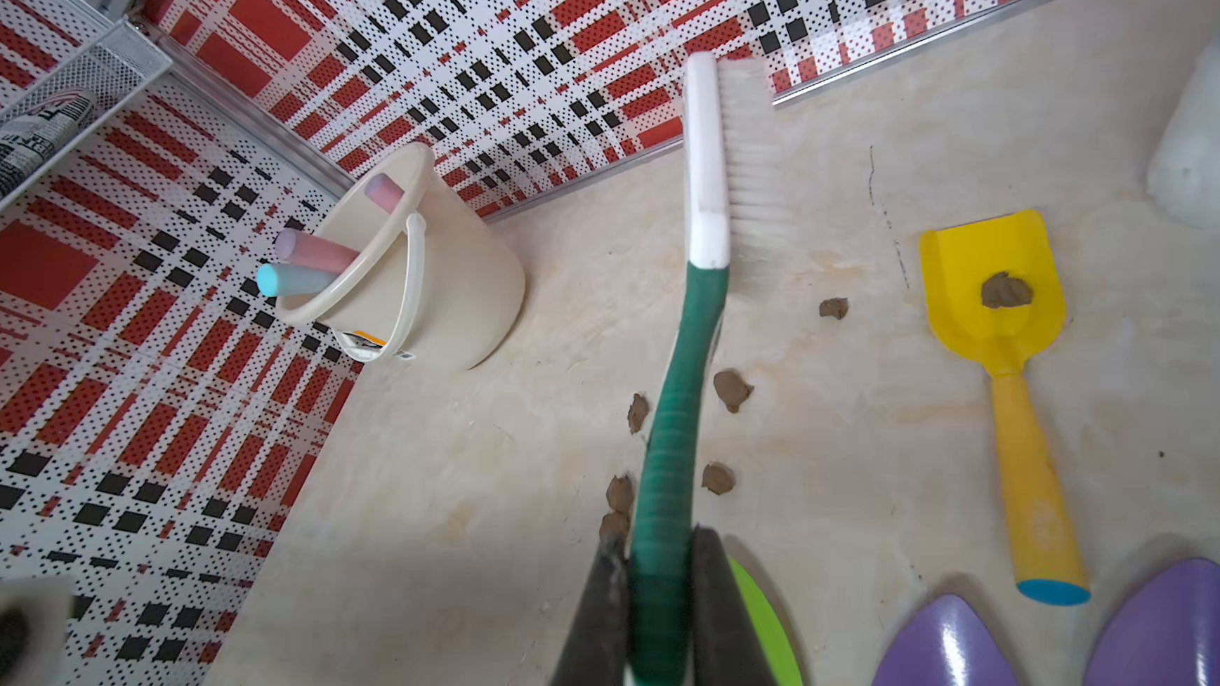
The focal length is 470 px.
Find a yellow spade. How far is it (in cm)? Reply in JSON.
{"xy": [999, 337], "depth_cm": 28.2}
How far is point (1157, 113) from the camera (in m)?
0.305
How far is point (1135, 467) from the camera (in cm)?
22.7
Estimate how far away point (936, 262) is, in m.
0.312
